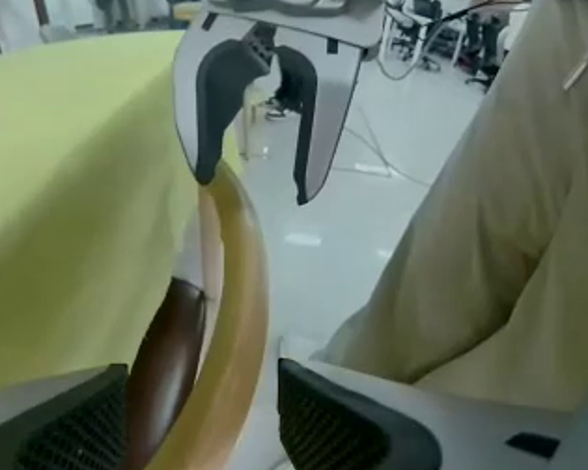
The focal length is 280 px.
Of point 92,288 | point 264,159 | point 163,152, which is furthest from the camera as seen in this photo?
point 264,159

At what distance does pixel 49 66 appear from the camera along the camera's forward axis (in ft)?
0.77

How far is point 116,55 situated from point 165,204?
0.22 m

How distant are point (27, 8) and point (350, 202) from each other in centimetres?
211.0

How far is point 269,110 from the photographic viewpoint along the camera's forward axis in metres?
1.95

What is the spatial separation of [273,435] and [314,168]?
811 millimetres

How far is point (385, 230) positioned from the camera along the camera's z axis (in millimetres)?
1429

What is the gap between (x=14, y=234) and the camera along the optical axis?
8.4 cm

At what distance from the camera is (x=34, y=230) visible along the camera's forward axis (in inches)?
3.76

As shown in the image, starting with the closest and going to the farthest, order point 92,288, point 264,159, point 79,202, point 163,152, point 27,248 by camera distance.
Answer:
point 27,248, point 79,202, point 92,288, point 163,152, point 264,159

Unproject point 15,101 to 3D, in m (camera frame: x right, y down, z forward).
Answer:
(-0.241, -0.126, 0.158)

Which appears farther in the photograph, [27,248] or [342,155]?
[342,155]

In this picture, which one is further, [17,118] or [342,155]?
[342,155]

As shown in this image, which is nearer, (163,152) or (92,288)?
(92,288)

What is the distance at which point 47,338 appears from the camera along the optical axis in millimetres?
107

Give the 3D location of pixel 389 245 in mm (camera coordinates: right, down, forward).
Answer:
(448, 48, 1378)

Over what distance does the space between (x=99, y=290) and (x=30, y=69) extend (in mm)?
338

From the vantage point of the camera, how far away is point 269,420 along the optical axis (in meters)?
0.74

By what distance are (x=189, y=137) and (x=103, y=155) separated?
0.192 feet

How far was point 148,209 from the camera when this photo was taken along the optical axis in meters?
0.23

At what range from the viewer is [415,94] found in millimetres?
2859

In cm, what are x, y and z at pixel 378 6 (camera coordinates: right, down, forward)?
(5.1, -11.4, 12.6)

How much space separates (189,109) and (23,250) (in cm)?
12.7
